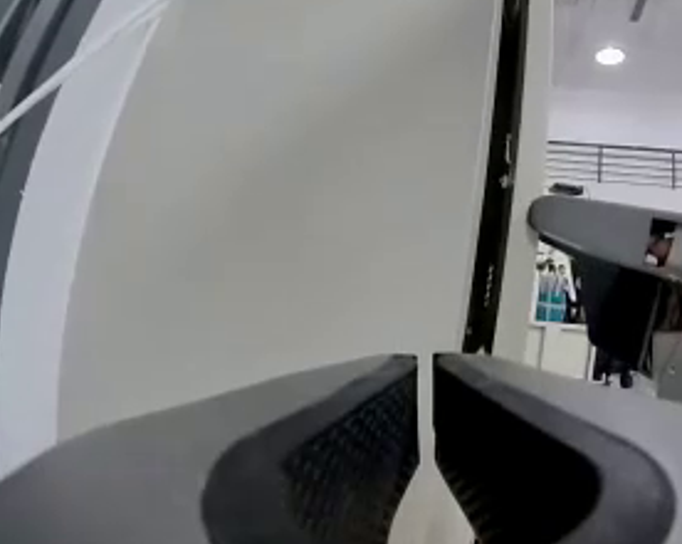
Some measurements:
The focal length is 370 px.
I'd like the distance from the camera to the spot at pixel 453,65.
approximately 21.2 centimeters
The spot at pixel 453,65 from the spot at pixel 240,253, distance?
approximately 20.3 centimeters
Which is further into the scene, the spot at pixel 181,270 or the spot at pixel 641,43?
the spot at pixel 641,43
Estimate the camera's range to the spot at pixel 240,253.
approximately 28.3 centimeters
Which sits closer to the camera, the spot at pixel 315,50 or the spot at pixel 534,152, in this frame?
the spot at pixel 534,152
